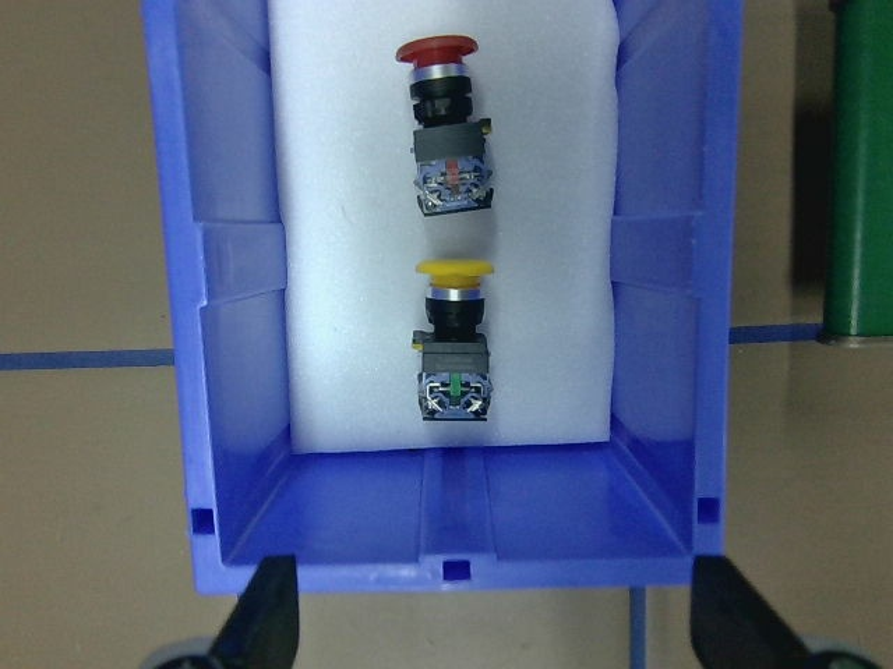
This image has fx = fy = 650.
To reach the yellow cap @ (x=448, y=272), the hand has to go left.
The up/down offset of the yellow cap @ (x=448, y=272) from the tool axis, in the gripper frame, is 3 in up.
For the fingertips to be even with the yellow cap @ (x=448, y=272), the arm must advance 6 in.
